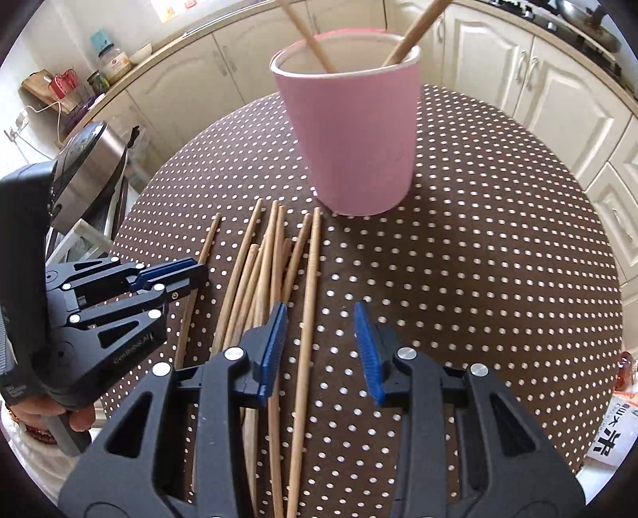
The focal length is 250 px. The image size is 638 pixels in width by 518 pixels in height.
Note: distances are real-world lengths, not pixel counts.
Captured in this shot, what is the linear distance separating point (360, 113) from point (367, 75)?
0.071ft

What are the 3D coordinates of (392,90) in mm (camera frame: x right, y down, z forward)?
(33, -73, 93)

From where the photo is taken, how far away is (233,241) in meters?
0.196

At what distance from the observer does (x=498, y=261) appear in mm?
145

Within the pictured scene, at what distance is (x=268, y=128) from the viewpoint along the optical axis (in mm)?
248

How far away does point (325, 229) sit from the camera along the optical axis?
0.184m

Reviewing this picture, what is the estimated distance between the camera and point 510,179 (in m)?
0.168

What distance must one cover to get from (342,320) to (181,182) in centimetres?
22.8

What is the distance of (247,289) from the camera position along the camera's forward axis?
17.2 centimetres

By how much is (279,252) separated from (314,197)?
0.056 meters

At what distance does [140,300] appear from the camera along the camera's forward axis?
0.389ft

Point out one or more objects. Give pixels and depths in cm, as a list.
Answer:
- tall pink cylindrical cup (351, 136): 11.6 cm

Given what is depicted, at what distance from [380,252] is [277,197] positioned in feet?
0.321

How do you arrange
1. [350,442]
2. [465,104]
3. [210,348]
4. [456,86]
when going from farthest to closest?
[456,86]
[465,104]
[210,348]
[350,442]

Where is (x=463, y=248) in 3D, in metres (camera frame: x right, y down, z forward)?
(0.103, 0.000, 0.156)

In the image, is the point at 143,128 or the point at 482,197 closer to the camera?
the point at 482,197

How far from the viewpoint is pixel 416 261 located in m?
0.160

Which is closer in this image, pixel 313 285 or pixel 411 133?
pixel 411 133
